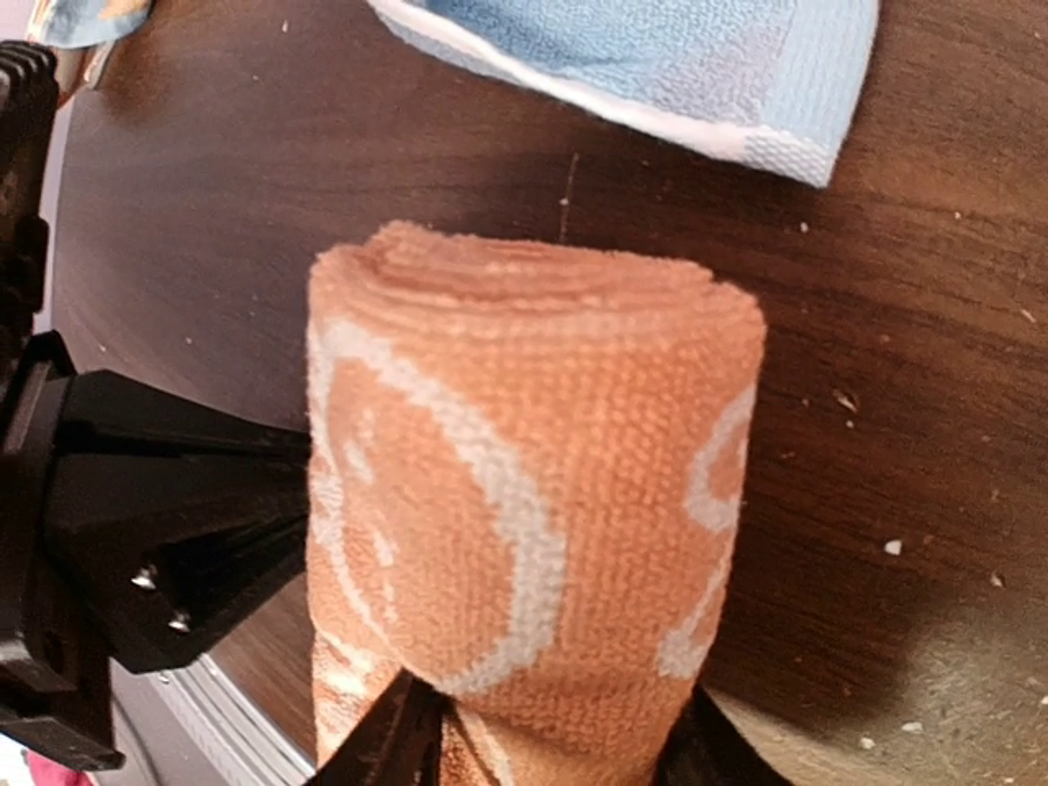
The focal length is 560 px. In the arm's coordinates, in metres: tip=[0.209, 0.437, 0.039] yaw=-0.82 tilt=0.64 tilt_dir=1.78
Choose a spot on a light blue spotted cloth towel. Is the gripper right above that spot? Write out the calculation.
Light blue spotted cloth towel: at (750, 82)
Spot straight below the gripper: (541, 687)
Error right in the picture ≈ 0.033 m
Error up in the picture ≈ 0.104 m
Picture right, in the arm's axes = (cos(yaw), sin(yaw)) = (cos(-0.82), sin(-0.82)) = (0.682, -0.731)
Picture up, in the arm's axes = (-sin(yaw), cos(yaw)) = (0.731, 0.682)
Move = error right * picture right + error up * picture up = 0.033 * (0.682, -0.731) + 0.104 * (0.731, 0.682) = (0.099, 0.047) m
New position = tip + move = (0.209, 0.437) + (0.099, 0.047) = (0.308, 0.484) m
Distance to move = sqrt(0.099^2 + 0.047^2) = 0.110 m
Lined up (within 0.02 m)? 0.110 >= 0.02, so no
